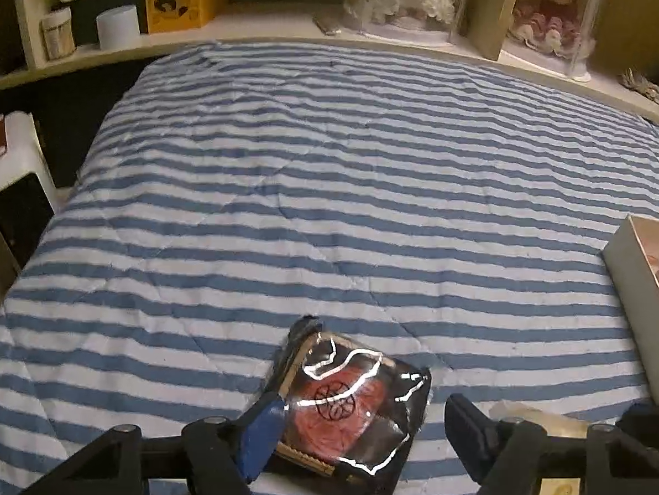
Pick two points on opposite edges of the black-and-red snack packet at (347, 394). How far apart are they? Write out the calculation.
Actual size ≈ 6.4 cm
Endpoints: (313, 471), (369, 347)
Apparent size = √((369 − 313)² + (471 − 347)²) = 136 px
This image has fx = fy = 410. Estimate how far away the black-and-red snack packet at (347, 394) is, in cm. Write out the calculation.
Depth = focal length × actual size ÷ apparent size = 410 × 6.4 ÷ 136 = 19.3 cm
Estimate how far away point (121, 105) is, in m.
0.345
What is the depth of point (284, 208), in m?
0.281
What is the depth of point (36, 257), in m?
0.221
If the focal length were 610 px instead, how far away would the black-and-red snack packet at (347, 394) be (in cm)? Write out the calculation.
Depth = focal length × actual size ÷ apparent size = 610 × 6.4 ÷ 136 = 28.7 cm
